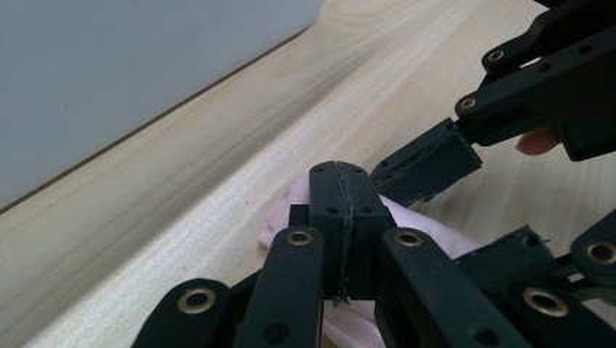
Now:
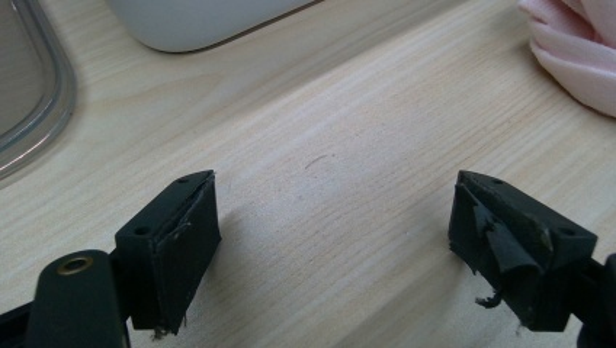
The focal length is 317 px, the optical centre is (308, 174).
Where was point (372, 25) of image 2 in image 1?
[70, 261]
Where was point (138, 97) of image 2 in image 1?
out of view
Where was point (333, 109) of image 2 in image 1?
out of view
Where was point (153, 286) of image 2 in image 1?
on the gripper
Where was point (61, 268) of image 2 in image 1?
on the gripper
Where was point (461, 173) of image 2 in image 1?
on the gripper
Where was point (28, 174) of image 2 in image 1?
out of view
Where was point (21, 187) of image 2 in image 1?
out of view
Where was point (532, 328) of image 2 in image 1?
on the gripper
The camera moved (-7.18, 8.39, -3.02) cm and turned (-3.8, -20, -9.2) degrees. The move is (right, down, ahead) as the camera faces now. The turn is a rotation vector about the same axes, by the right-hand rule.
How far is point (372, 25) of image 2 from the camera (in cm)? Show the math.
Same point in image 1: (70, 261)
Lens distortion: small
Without the rotation = (70, 261) rotated by (3.8, 20, 9.2) degrees = (206, 202)
Parallax in y = 202 − 25 = 177 px
Pixels from centre = 202 − 174 = 28 px
Depth = (focal length × move down − pixels from centre × move ahead) / parallax = (317 × 8.39 − 28 × (-3.02)) / 177 = (2659.63 − (-84.56)) / 177 = 2744.19 / 177 = 15.5 cm
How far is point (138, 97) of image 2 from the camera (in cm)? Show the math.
Same point in image 1: out of view, so can't triangulate
Depth ≈ 13.2 cm
